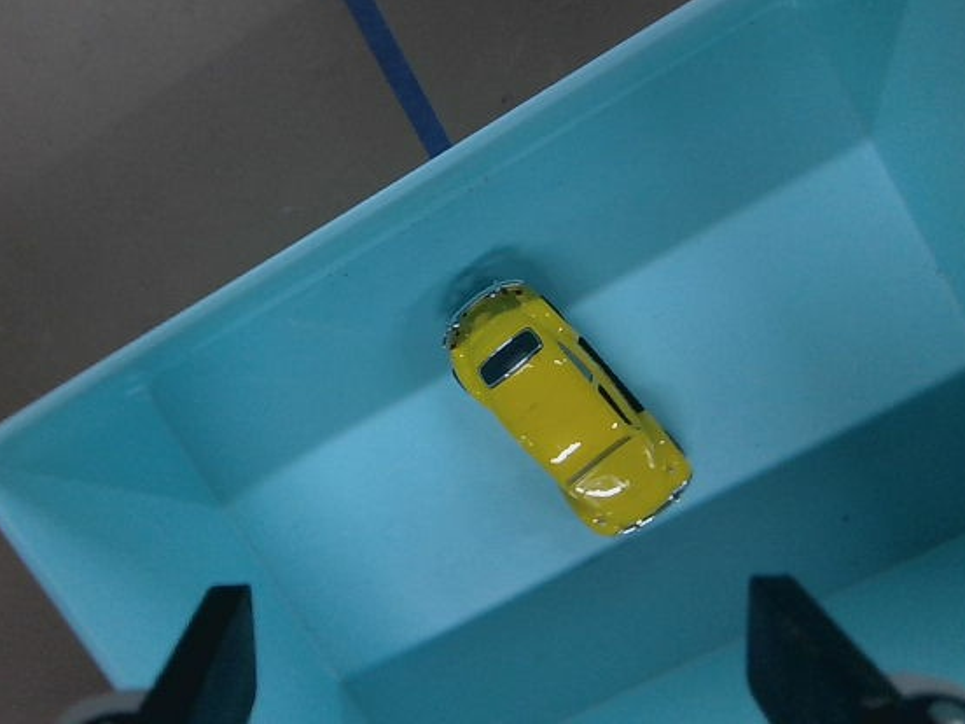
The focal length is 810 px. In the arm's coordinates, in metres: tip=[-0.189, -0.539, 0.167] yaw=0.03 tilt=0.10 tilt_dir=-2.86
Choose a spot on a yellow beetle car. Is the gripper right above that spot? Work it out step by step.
Yellow beetle car: at (523, 361)
Where the gripper would land: (505, 423)
Offset right in the picture ≈ 0.007 m
Offset up in the picture ≈ 0.023 m
Picture right, in the arm's axes = (cos(yaw), sin(yaw)) = (cos(0.03), sin(0.03)) = (1.000, 0.030)
Picture up, in the arm's axes = (-sin(yaw), cos(yaw)) = (-0.030, 1.000)
Move = offset right × picture right + offset up × picture up = 0.007 × (1.000, 0.030) + 0.023 × (-0.030, 1.000) = (0.006, 0.023) m
Target = tip + move = (-0.189, -0.539) + (0.006, 0.023) = (-0.183, -0.516) m
Length of the move = √(0.006² + 0.023²) = 0.024 m
Lined up (within 0.02 m)? 0.024 ≥ 0.02, so no
